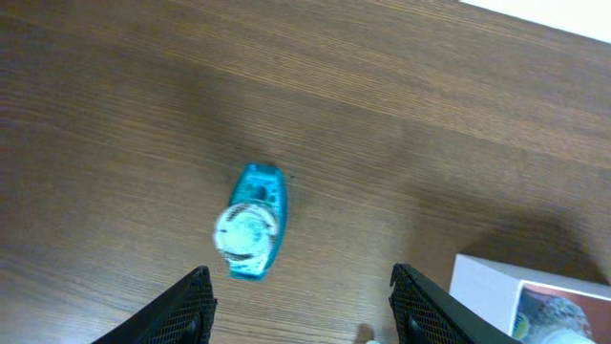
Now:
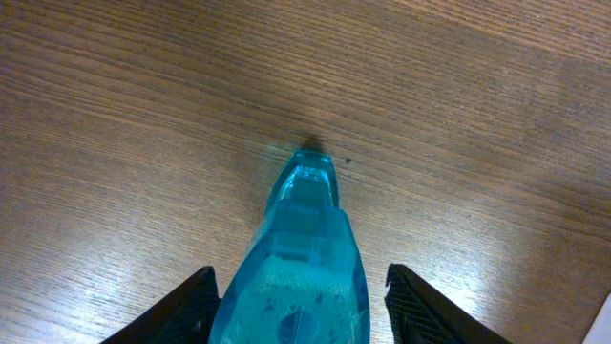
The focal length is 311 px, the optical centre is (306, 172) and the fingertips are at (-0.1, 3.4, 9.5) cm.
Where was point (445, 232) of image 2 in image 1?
[354, 219]
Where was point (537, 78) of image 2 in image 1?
[390, 129]
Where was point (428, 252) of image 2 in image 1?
[346, 233]
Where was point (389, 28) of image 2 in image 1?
[310, 105]
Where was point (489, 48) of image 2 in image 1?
[363, 115]
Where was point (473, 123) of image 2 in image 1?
[359, 153]
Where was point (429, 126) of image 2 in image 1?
[335, 156]
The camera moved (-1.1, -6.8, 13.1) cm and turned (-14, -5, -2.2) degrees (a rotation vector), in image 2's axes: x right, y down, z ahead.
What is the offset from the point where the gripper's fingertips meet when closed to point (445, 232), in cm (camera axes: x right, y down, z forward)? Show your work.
Match in image 1: (354, 219)
Lens distortion: small
Without the rotation = (354, 219) rotated by (14, 5, 2.2) degrees = (381, 145)
Parallax in y = 145 - 232 = -87 px
Pixels from centre = 145 - 172 = -27 px
Depth = (focal length · move down - pixels from centre · move ahead) / parallax = (311 · (-6.8) - (-27) · 13.1) / (-87) = (-2114.8 - (-353.7)) / (-87) = -1761.1 / (-87) = 20.2 cm
Right of the camera = (x - centre x) · depth / focal length = (445 - 306) · 20.2 / 311 = 9.0 cm
Down from the camera = (y - centre y) · depth / focal length = (232 - 172) · 20.2 / 311 = 3.9 cm
Offset = (right, down, depth) - fingertips = (9.0, 3.9, 20.2) - (-0.1, 3.4, 9.5) = (9.1, 0.5, 10.7) cm
Between the fingers? no
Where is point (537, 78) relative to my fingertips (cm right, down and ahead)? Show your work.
Match in image 1: (390, 129)
Lens distortion: small
Without the rotation = (390, 129) rotated by (14, 5, 2.2) degrees = (430, 49)
Parallax in x = 430 - 537 = -107 px
Pixels from centre = 430 - 306 = 124 px
Depth = (focal length · move right - pixels from centre · move ahead) / parallax = (311 · (-1.1) - 124 · 13.1) / (-107) = (-342.1 - 1624.4) / (-107) = -1966.5 / (-107) = 18.4 cm
Right of the camera ≈ 13.9 cm
Down from the camera ≈ -5.6 cm
Offset = (right, down, depth) - fingertips = (13.9, -5.6, 18.4) - (-0.1, 3.4, 9.5) = (14.0, -9.0, 8.9) cm
Between the fingers? no
